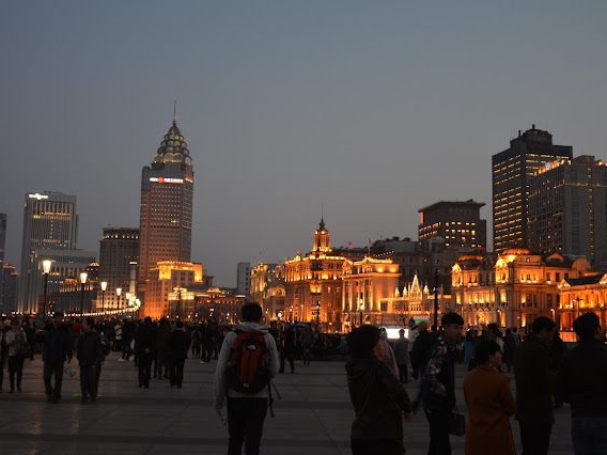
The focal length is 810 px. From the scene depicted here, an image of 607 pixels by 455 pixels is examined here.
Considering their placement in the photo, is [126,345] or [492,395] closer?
[492,395]

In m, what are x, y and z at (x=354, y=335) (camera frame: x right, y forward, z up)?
(0.43, 6.95, -0.93)

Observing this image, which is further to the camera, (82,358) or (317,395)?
(317,395)

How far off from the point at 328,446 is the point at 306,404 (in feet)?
21.4

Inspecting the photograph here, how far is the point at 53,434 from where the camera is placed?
12.5 meters

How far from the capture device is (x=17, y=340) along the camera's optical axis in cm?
1916

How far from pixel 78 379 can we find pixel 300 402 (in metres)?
8.82

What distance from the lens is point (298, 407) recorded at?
1761cm

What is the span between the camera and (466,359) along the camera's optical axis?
4218 centimetres

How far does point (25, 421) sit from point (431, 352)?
807 cm

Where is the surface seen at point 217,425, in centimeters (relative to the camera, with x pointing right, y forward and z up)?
(-150, 1416, -346)

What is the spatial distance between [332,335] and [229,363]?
47209 millimetres

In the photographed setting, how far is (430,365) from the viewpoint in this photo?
9.01m

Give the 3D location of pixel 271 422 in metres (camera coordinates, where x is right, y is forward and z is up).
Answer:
(-0.57, 14.77, -3.54)

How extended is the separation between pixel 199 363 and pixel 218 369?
28.9 meters

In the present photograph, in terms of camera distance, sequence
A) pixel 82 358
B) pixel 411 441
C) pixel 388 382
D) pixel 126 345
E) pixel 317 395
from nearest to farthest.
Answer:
pixel 388 382, pixel 411 441, pixel 82 358, pixel 317 395, pixel 126 345

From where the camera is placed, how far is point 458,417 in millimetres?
8632

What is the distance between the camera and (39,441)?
11.7 m

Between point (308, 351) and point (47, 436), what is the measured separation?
27.6m

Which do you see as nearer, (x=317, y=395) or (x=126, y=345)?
(x=317, y=395)

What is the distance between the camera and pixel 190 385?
2329 centimetres

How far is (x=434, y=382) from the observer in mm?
8965

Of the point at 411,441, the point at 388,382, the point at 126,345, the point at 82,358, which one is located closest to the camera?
the point at 388,382
